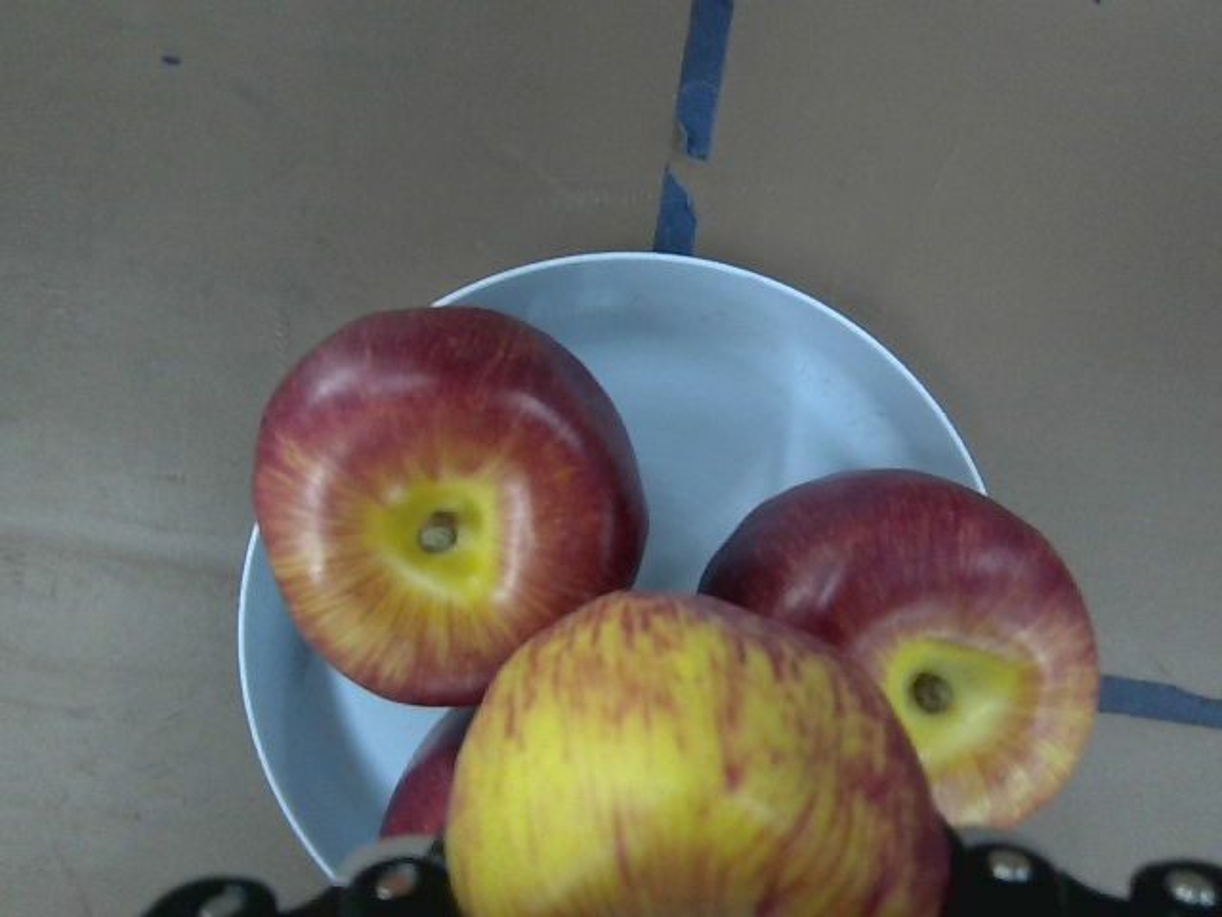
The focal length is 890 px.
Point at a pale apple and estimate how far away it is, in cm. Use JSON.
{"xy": [673, 755], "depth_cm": 10.3}
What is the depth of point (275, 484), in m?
0.156
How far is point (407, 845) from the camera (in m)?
0.118
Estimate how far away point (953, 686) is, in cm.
16.8
